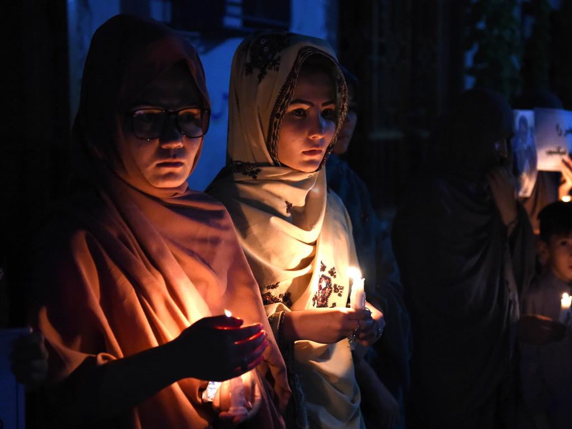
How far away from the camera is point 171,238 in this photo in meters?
1.67

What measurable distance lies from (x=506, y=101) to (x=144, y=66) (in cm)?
226

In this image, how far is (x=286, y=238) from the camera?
2045mm

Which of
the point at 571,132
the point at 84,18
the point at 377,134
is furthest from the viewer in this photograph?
the point at 377,134

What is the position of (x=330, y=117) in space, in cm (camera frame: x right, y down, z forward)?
(14, -31, 212)

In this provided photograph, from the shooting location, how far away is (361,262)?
97.5 inches

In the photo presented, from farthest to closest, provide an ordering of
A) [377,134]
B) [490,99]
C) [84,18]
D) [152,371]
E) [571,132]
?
[377,134], [571,132], [490,99], [84,18], [152,371]

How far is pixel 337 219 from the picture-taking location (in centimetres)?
223

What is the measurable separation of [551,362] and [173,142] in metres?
2.35

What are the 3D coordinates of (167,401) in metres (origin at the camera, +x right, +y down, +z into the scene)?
(-0.27, 0.42, 1.53)

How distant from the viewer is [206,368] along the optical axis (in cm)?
142

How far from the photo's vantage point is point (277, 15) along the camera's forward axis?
356 cm

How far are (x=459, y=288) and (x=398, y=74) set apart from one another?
2.63 m

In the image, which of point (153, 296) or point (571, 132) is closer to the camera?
point (153, 296)

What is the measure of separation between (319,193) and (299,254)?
0.74 ft

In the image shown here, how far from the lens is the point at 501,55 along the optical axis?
5.72 m

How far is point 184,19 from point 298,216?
1.35 metres

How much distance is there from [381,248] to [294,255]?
2.28ft

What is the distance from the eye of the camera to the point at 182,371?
4.66 ft

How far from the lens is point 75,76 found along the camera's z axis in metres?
2.54

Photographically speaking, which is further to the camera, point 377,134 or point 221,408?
point 377,134

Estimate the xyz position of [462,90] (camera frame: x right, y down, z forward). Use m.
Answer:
(1.60, -1.12, 6.11)

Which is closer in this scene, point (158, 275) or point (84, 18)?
point (158, 275)
